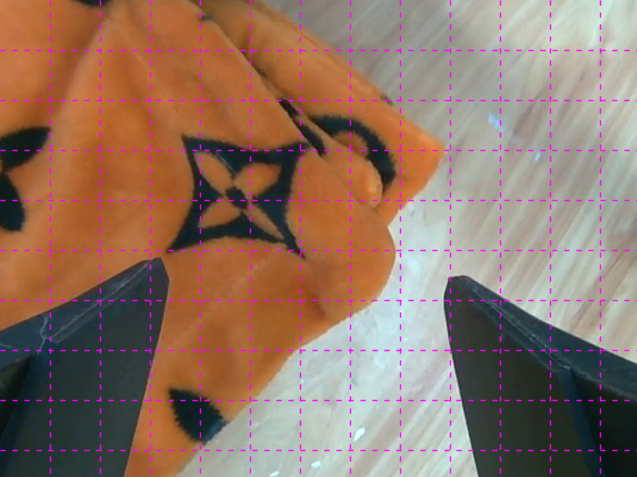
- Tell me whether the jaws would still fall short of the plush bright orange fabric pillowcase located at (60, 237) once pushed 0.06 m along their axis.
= no
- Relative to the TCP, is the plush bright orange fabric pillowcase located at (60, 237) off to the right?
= no
